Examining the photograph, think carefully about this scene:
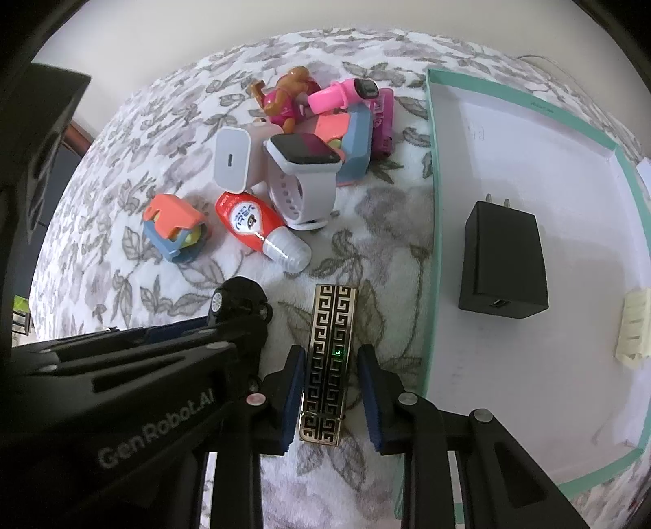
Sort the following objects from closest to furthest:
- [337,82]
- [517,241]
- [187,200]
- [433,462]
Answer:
[433,462] → [517,241] → [337,82] → [187,200]

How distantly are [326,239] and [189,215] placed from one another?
96mm

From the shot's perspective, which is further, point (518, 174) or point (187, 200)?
point (187, 200)

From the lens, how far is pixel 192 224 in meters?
0.145

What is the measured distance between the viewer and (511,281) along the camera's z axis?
90 millimetres

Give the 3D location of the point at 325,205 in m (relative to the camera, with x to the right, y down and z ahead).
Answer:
(-0.002, -0.042, 0.125)

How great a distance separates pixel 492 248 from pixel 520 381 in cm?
7.6

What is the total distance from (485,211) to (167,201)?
213mm

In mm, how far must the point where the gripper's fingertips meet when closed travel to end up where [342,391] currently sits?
23

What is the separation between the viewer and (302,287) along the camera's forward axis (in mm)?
140

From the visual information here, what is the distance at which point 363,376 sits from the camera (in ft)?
0.334

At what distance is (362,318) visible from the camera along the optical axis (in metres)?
0.130

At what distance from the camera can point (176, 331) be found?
0.365 ft

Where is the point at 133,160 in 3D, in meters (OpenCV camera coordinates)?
(-0.276, -0.176, 0.235)

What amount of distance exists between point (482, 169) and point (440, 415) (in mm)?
154

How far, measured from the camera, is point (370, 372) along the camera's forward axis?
0.096 meters

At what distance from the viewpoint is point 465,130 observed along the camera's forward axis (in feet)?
0.470

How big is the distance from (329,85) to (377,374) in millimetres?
248

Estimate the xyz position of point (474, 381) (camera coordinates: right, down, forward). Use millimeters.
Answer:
(75, 49, 108)

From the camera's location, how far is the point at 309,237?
0.483ft

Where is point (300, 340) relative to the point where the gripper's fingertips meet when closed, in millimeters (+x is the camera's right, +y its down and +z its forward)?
(-17, -7, 4)

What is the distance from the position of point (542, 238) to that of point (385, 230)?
0.106 metres

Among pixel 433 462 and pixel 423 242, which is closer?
pixel 433 462

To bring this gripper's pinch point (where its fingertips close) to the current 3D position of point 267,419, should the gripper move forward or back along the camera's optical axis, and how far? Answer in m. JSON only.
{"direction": "back", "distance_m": 0.060}

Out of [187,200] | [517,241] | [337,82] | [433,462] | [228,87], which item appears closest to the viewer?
[433,462]

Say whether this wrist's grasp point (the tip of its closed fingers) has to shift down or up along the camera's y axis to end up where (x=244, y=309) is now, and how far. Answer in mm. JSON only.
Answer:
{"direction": "up", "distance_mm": 25}

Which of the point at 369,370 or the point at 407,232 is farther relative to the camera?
the point at 407,232
